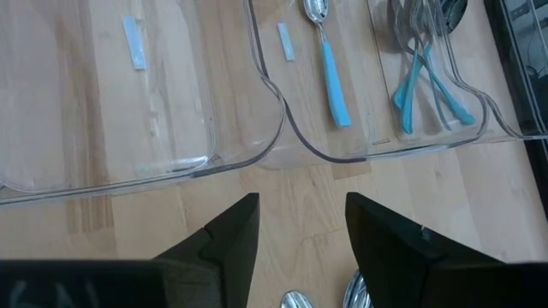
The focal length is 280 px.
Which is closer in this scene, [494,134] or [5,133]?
[5,133]

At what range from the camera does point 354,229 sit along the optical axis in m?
0.096

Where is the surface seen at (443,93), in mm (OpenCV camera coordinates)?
(211, -78, 348)

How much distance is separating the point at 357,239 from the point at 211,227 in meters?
0.050

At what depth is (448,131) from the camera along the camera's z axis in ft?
1.121

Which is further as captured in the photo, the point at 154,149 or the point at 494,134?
the point at 494,134

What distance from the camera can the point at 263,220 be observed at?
0.753 feet

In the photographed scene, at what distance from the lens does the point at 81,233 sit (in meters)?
0.181

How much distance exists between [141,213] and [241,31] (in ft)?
0.580

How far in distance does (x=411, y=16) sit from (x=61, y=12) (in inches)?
14.00

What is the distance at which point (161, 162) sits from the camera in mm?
207

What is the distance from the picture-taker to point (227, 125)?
0.761 feet

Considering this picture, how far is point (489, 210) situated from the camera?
34.7cm

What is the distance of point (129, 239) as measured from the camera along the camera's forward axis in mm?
190

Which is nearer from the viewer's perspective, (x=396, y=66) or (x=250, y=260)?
(x=250, y=260)

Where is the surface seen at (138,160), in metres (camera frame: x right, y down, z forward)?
(-0.101, 0.004, 0.201)

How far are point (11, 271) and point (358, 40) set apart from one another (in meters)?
0.333

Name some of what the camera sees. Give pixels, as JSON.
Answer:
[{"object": "silver spoon bowls", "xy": [294, 300]}]
